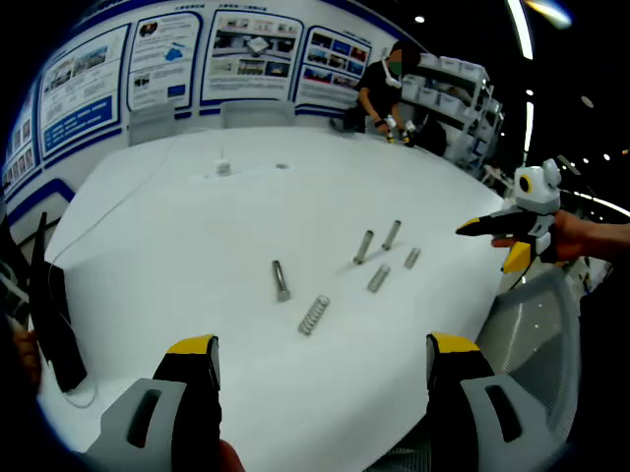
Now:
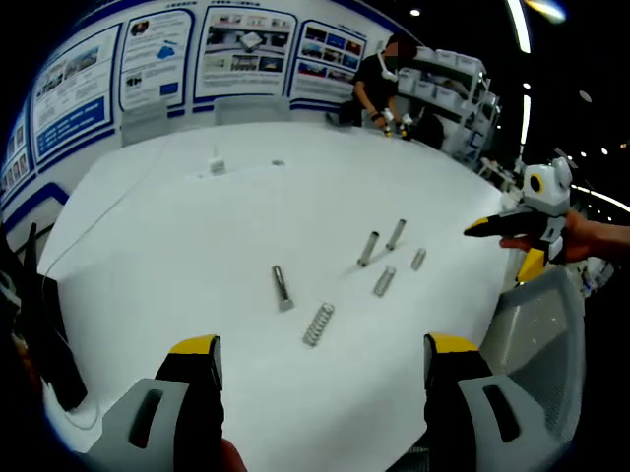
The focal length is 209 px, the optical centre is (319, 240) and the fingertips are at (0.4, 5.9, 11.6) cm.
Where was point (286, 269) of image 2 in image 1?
[285, 264]
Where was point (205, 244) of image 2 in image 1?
[209, 240]
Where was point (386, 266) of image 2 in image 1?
[381, 265]
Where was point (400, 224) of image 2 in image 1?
[395, 225]
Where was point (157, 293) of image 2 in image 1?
[160, 287]
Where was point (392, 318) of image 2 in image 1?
[385, 313]
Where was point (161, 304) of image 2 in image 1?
[164, 298]
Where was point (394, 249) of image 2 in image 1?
[390, 249]
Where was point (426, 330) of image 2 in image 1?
[427, 330]
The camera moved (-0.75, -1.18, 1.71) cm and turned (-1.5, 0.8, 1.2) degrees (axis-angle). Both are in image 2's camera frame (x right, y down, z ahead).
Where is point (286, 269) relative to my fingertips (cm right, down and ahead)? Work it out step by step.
Match in image 1: (285, 264)
Lens distortion: small
With the camera's turn undone = (285, 264) rotated by (1.5, -0.8, -1.2) degrees = (283, 259)
Shift in y = 259 - 269 = -10 px
Pixels from centre = 259 - 240 = 19 px
Depth = (focal length * move down - pixels from centre * move ahead) / shift = (209 * (-1.18) - 19 * 1.71) / (-10) = (-246.62 - 32.49) / (-10) = -279.11 / (-10) = 27.9 cm
Right of the camera = (x - centre x) * depth / focal length = (286 - 319) * 27.9 / 209 = -4.4 cm
Down from the camera = (y - centre y) * depth / focal length = (269 - 240) * 27.9 / 209 = 3.9 cm
Offset = (right, down, depth) - fingertips = (-4.4, 3.9, 27.9) - (0.4, 5.9, 11.6) = (-4.8, -2.0, 16.3) cm
Between the fingers? no
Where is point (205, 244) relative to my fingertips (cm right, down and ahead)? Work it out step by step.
Match in image 1: (209, 240)
Lens distortion: too large to triangulate
Depth by eye ~ 27.5 cm
Right of the camera ~ -16.8 cm
Down from the camera ~ 0.5 cm
Offset = (right, down, depth) - fingertips = (-16.8, 0.5, 27.5) - (0.4, 5.9, 11.6) = (-17.2, -5.4, 15.9) cm
Between the fingers? no
